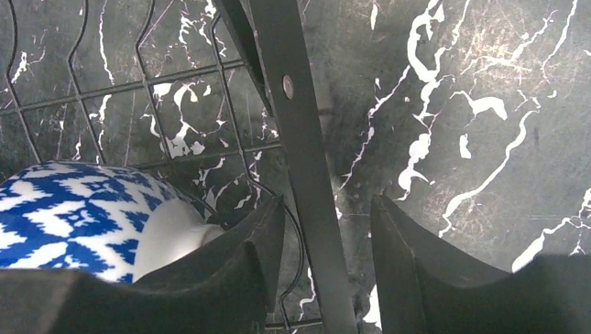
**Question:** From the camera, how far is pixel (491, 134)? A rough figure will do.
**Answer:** Approximately 0.17 m.

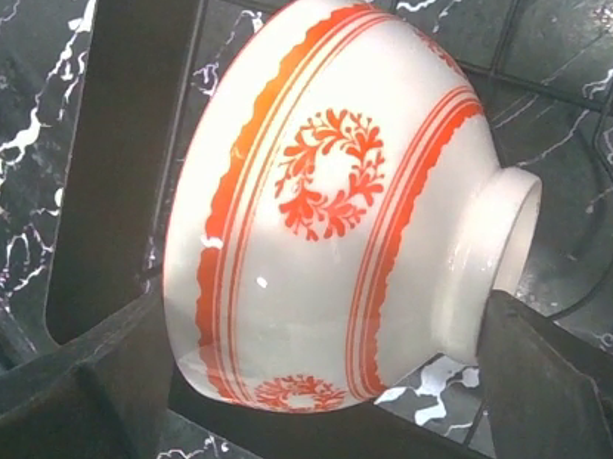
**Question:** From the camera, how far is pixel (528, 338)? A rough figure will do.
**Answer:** Approximately 0.11 m.

